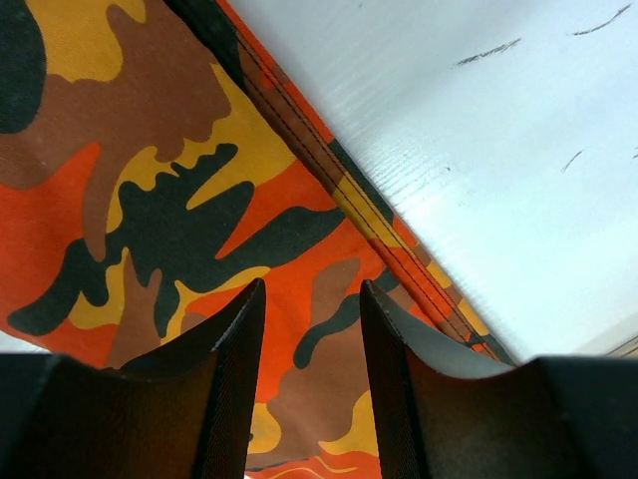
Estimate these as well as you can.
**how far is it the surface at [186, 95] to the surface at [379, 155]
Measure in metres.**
0.079

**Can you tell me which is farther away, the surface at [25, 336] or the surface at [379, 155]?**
surface at [25, 336]

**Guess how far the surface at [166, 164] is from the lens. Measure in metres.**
0.161

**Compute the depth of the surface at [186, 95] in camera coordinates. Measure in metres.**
0.145

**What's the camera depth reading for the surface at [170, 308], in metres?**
0.198

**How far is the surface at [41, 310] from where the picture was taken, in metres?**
0.185

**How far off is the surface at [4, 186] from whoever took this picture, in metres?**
0.156

